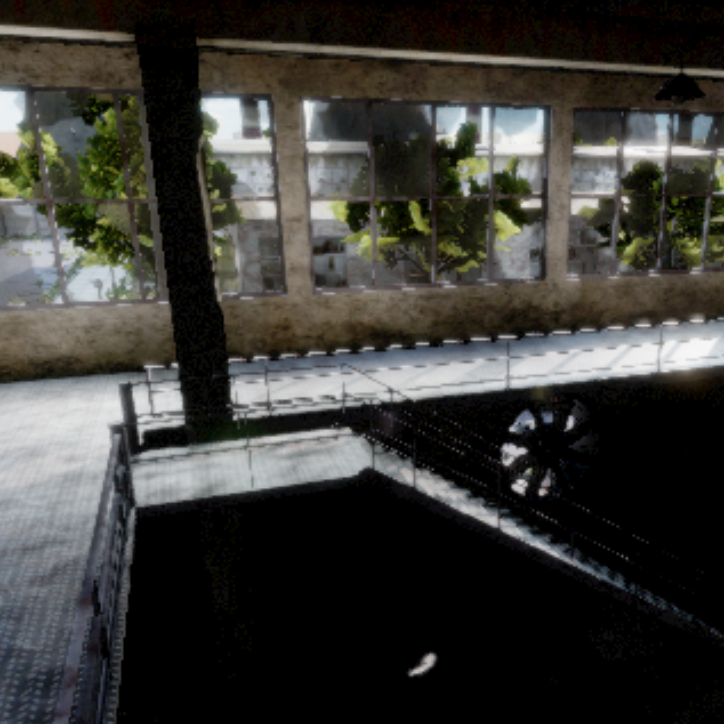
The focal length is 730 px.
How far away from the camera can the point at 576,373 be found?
964cm

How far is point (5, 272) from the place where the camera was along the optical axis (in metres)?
55.5

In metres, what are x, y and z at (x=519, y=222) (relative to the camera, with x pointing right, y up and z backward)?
(5.75, 4.90, -25.79)

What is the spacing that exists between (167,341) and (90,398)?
1.47m

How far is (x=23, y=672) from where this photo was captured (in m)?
4.30

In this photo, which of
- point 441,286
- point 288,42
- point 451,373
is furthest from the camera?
point 441,286

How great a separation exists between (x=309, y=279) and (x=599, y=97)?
17.2 feet

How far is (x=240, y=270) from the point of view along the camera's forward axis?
32.6m

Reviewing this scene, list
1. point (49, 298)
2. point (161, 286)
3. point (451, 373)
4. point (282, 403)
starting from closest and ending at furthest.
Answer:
1. point (282, 403)
2. point (451, 373)
3. point (161, 286)
4. point (49, 298)

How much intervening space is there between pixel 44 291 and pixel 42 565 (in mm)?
45007

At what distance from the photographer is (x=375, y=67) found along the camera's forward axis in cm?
1027

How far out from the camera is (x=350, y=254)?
107 ft

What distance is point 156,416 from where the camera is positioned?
8.23 metres

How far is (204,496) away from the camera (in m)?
6.44

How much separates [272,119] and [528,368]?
4770 millimetres

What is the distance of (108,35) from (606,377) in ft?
21.8

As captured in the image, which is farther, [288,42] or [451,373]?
[451,373]

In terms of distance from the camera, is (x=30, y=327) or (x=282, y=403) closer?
(x=282, y=403)

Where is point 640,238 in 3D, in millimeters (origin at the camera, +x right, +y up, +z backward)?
(11842, 5156, -29671)

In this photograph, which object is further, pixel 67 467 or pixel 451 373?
pixel 451 373

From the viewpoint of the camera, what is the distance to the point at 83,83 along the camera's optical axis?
31.6ft

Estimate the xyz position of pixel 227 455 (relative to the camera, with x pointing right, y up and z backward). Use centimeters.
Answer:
(-124, -93, -734)

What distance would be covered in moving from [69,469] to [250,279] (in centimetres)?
2527
